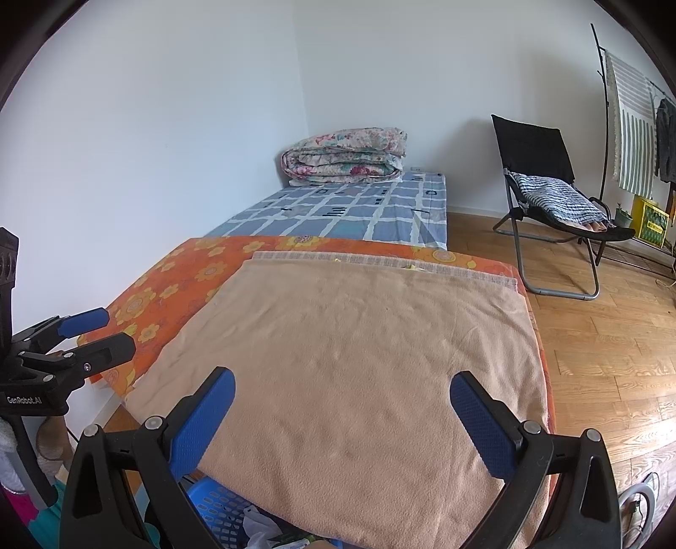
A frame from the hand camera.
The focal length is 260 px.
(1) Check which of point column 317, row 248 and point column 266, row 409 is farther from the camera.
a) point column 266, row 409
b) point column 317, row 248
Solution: b
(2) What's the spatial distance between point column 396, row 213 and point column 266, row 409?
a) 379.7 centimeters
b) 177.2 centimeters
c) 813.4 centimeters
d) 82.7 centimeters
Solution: d
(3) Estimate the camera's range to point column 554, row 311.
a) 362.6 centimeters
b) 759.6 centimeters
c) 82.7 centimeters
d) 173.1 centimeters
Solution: c
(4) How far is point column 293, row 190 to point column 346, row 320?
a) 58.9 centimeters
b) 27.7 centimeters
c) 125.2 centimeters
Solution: c
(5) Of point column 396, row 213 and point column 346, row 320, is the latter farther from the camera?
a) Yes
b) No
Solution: b
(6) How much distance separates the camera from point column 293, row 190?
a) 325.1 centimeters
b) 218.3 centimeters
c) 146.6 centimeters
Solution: c
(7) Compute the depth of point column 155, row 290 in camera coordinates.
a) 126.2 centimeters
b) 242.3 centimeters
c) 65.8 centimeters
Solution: c
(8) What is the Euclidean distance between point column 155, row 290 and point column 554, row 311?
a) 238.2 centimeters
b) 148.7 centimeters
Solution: b
